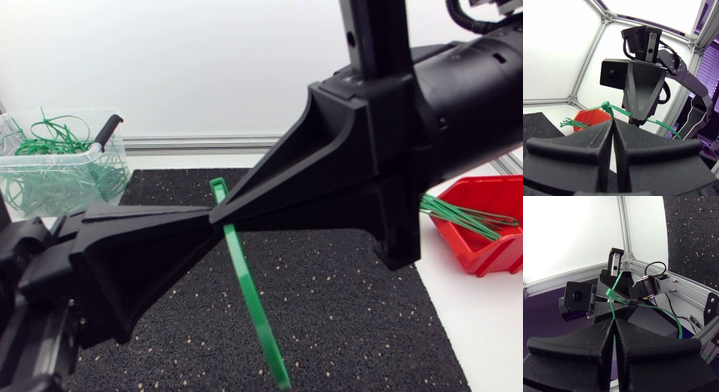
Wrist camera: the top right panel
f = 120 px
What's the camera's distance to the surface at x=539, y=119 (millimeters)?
531 mm
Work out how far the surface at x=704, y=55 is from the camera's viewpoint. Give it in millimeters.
2045 mm
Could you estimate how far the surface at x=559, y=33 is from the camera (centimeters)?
59.8 cm
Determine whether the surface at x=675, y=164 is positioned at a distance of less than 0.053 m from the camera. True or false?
true
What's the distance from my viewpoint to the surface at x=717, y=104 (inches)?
75.6 in
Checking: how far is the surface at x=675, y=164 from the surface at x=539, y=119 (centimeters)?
66.4 cm
